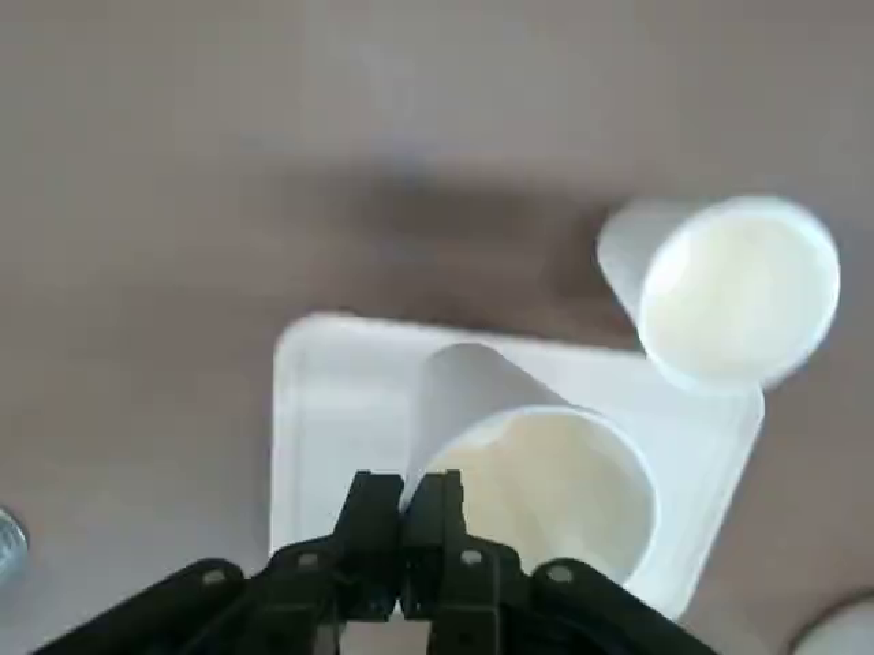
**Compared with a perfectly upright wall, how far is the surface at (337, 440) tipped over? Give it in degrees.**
89

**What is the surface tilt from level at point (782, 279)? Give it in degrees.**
85

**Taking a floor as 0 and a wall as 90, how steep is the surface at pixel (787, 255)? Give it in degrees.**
83

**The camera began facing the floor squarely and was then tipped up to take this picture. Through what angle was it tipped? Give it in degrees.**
20

